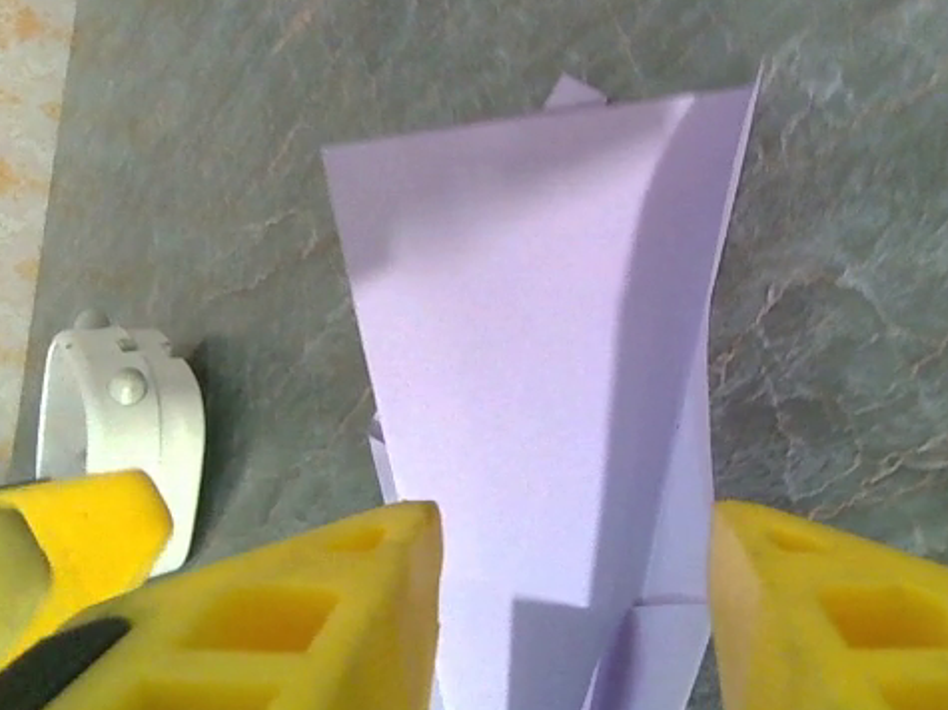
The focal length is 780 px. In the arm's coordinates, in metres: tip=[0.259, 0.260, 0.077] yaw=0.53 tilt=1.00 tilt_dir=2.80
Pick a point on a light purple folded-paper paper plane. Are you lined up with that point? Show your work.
Light purple folded-paper paper plane: pixel (515, 437)
Where the gripper would land if it went straight down: (833, 507)
Offset right in the picture ≈ -0.073 m
Offset up in the picture ≈ 0.012 m
Picture right, in the arm's axes = (cos(yaw), sin(yaw)) = (cos(0.53), sin(0.53)) = (0.863, 0.506)
Picture up, in the arm's axes = (-sin(yaw), cos(yaw)) = (-0.506, 0.863)
Move = offset right · picture right + offset up · picture up = -0.073 · (0.863, 0.506) + 0.012 · (-0.506, 0.863) = (-0.069, -0.027) m
Target = tip + move = (0.259, 0.260) + (-0.069, -0.027) = (0.190, 0.233) m
Distance to move = √((-0.069)² + (-0.027)²) = 0.074 m
Lined up (within 0.02 m)? 0.074 ≥ 0.02, so no
